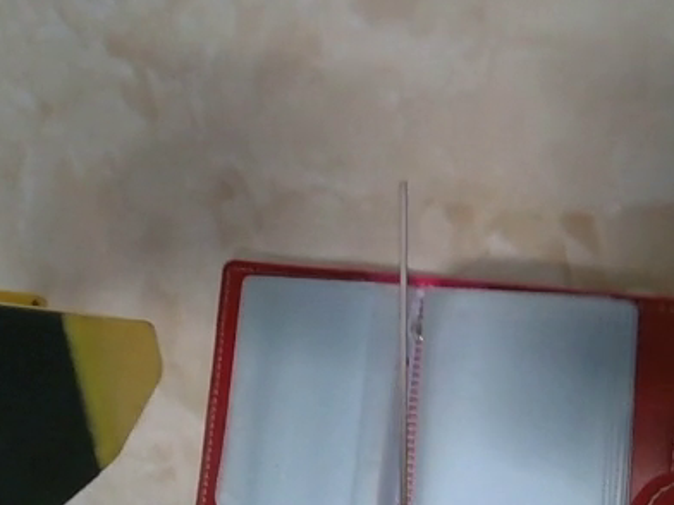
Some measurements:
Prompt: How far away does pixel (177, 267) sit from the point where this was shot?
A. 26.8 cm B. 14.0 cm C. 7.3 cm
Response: A.

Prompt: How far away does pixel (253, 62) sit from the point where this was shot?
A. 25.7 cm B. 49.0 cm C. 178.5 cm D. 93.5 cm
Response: A.

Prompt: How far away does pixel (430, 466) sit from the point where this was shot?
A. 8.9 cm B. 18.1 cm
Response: B.

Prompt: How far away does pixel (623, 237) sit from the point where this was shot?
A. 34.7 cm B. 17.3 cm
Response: B.

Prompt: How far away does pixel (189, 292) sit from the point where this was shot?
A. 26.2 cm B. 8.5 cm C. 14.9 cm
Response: A.

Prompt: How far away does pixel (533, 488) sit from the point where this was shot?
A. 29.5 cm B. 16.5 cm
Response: B.

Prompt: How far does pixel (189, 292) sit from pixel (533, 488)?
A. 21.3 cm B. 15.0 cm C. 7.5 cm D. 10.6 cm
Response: B.

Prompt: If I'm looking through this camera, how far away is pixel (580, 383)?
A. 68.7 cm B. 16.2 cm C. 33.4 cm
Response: B.

